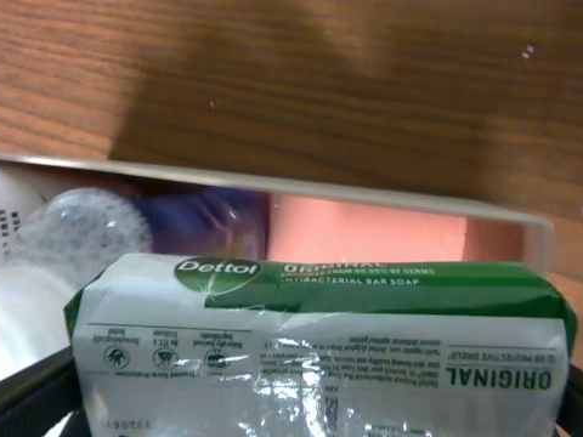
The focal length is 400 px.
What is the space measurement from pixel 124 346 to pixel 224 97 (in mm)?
153

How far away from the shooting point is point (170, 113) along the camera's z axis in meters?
0.207

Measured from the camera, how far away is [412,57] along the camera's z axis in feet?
0.574

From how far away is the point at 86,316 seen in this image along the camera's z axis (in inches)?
2.84

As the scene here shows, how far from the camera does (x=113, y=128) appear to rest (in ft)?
0.709

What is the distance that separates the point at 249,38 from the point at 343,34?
4.6cm

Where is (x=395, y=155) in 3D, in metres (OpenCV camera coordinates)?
(0.048, -0.029, 0.181)

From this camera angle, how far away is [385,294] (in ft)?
0.223

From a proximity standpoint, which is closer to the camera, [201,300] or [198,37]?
[201,300]

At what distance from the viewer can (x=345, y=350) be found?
0.216 feet

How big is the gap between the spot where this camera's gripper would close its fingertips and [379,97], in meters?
0.130

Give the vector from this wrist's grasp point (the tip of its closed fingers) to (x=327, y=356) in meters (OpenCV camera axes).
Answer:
(0.002, -0.011, -0.028)

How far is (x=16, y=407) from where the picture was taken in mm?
63

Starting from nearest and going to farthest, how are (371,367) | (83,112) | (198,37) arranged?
(371,367), (198,37), (83,112)

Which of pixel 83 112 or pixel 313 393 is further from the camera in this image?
pixel 83 112

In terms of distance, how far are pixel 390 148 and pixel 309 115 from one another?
42 millimetres

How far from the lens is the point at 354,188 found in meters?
0.183

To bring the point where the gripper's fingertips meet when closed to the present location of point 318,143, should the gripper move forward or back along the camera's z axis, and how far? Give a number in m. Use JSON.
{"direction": "forward", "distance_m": 0.094}

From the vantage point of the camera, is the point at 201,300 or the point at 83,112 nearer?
the point at 201,300

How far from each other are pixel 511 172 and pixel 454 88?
45mm

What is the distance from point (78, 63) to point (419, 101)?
182 millimetres

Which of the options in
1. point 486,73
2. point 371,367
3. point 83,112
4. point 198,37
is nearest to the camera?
point 371,367

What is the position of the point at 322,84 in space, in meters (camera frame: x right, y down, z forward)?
(0.015, -0.064, 0.186)

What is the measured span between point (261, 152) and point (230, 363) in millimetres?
141

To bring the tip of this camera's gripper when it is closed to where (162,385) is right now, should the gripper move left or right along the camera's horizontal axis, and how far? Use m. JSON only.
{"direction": "left", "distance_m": 0.027}

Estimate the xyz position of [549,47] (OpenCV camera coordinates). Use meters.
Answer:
(0.110, -0.073, 0.161)

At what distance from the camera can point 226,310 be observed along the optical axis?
70 mm
